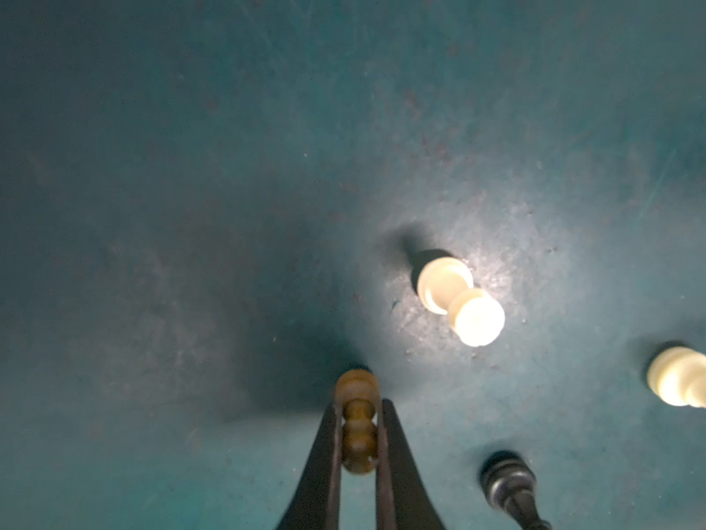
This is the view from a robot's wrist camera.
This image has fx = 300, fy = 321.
(1) Which one is more distant from the lens: the cream pawn near <459, 298> or the surface at <634, 354>?
Solution: the surface at <634, 354>
(2) What's the camera depth reading for the brown pawn near <356, 426>? Round it.
Solution: 3 inches
(3) Q: distance between the brown pawn near <356, 426> and the cream pawn near <459, 298>? Round it.
Solution: 2 inches
(4) what is distance between the surface at <102, 358> and the surface at <617, 214>
Round it.
Solution: 7 inches
(5) Tell me the distance from the viewpoint to the mat near <164, 183>. Round it.
Solution: 3 inches
(6) Camera-to-surface at <498, 54> range? Round it.
Solution: 3 inches
(7) Quick one: the surface at <81, 47> nearer the lens than the surface at <102, 358>?
Solution: yes
(8) I'd like the distance from the camera to the surface at <617, 214>. Round it.
Solution: 4 inches
